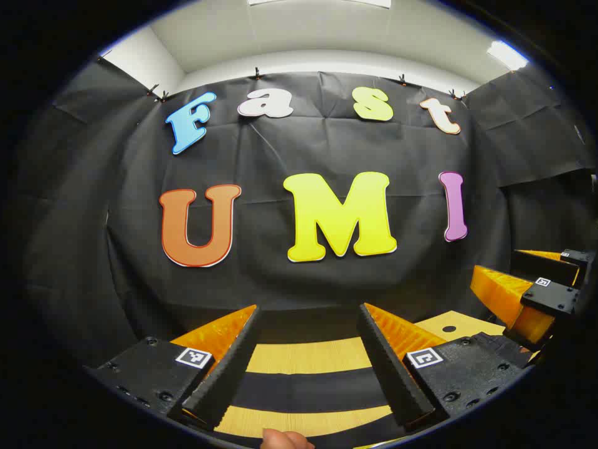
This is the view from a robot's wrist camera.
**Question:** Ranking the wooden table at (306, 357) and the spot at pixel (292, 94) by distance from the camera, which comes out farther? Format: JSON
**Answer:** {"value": "spot at pixel (292, 94)"}

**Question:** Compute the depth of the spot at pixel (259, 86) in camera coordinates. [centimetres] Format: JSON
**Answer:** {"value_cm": 70.7}

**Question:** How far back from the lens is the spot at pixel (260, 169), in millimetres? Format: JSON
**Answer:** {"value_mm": 615}

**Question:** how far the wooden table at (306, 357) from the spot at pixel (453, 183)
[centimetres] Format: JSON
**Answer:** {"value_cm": 87.2}

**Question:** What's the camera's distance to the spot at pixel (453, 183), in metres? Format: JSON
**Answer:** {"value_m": 0.589}

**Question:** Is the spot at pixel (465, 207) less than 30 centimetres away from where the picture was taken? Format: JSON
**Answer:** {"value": false}

